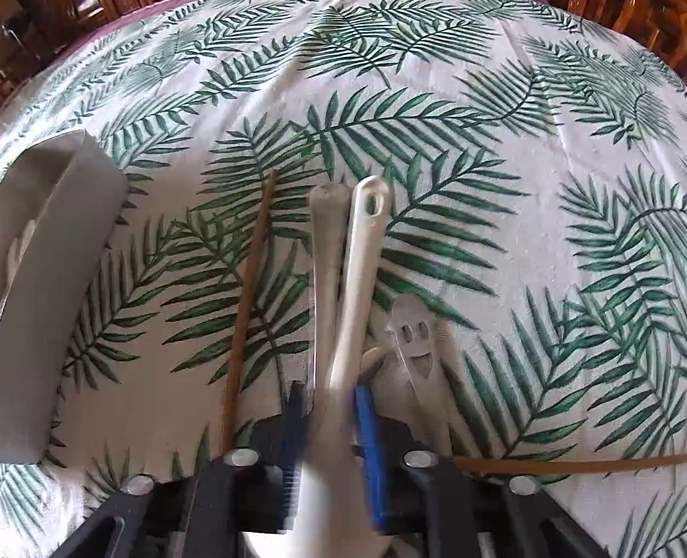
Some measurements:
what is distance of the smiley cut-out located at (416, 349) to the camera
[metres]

Approx. 0.13 metres

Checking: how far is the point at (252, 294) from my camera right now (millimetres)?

Approx. 148 millimetres

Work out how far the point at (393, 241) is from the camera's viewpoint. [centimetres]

Approx. 15 centimetres

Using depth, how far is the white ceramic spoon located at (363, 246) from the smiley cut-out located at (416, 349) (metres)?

Approx. 0.05 metres

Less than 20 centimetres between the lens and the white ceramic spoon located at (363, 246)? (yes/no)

Yes

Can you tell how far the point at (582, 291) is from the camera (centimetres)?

Approx. 13 centimetres

